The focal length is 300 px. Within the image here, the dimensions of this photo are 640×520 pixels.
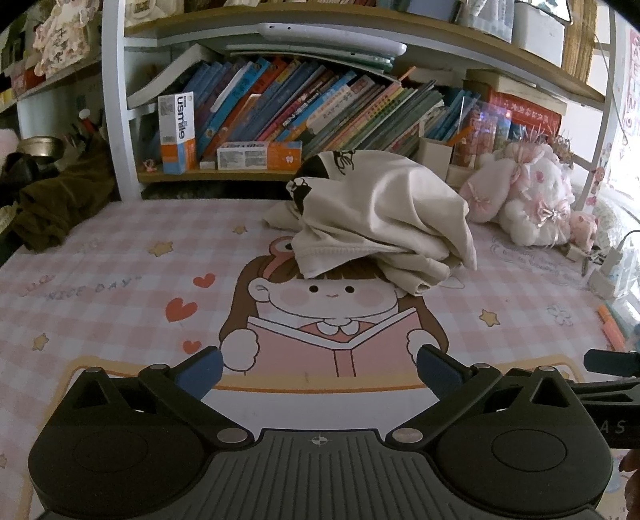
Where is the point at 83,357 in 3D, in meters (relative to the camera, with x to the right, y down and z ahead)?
(-0.218, 0.075, 0.203)

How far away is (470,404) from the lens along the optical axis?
0.07 metres

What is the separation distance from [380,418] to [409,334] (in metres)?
0.09

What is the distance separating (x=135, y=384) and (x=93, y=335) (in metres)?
0.22

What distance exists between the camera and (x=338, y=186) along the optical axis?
1.013 feet

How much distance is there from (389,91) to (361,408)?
489mm

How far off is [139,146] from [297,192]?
38.5 cm

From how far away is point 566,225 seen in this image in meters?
0.39

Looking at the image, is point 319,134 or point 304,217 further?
point 319,134

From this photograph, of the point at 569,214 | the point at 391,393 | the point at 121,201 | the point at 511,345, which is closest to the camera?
the point at 391,393

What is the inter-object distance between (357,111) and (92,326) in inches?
19.87

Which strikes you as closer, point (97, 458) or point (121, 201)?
point (97, 458)

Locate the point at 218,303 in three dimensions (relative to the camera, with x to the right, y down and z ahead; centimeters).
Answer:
(-9.8, 2.7, 27.5)

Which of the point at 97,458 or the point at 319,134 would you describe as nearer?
the point at 97,458

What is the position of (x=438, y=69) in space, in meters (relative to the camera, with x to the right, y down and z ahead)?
(0.239, -0.418, 0.468)

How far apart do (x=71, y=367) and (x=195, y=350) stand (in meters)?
0.13

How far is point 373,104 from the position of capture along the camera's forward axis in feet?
1.50

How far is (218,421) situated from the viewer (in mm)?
63

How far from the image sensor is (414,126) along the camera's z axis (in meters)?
0.47

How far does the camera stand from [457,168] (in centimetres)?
47.3

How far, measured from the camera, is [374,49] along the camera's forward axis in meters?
0.33

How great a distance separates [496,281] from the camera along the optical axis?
33.3 cm

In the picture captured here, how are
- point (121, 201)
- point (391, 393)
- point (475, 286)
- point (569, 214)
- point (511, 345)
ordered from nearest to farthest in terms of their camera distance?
point (391, 393) < point (511, 345) < point (475, 286) < point (569, 214) < point (121, 201)
